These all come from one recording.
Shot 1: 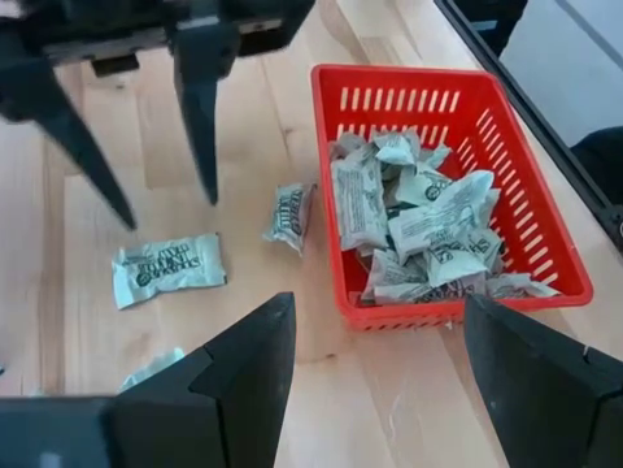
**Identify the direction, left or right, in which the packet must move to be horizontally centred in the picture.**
right

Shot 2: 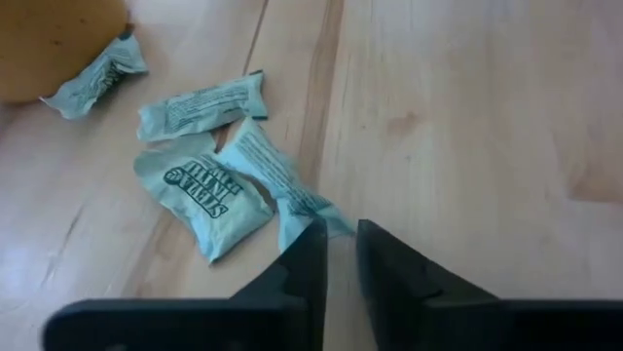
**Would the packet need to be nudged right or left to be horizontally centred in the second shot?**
right

